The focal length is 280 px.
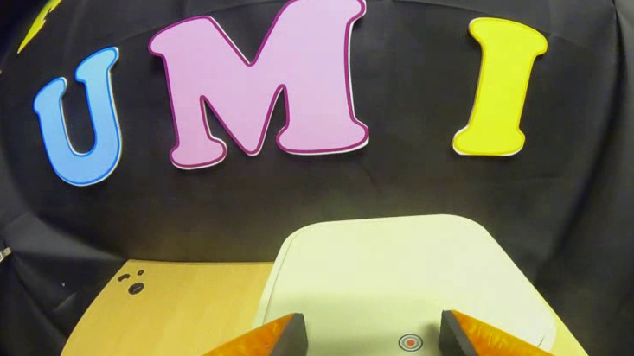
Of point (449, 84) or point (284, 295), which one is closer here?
point (284, 295)

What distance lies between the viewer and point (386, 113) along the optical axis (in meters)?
0.416

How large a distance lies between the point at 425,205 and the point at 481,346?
0.439 m

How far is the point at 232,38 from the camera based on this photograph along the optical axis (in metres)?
0.369

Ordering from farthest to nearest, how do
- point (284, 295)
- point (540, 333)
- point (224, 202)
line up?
1. point (224, 202)
2. point (284, 295)
3. point (540, 333)

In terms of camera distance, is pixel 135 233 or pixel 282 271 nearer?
pixel 282 271

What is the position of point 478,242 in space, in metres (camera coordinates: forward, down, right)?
(0.210, 0.064, 0.143)

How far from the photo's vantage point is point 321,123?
0.433 meters

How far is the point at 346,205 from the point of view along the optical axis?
51.1 cm

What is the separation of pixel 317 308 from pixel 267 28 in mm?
414

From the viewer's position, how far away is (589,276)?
39.0 centimetres

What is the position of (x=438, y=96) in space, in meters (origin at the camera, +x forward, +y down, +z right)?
(0.392, -0.153, 0.186)

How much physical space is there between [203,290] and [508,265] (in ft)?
2.080

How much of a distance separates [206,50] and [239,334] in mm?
569

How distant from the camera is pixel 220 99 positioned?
0.419m

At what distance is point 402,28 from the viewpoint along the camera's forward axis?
0.347 meters

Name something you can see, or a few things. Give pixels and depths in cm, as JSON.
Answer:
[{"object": "bin lid", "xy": [387, 276], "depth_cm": 19.0}]

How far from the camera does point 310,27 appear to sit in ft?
1.172
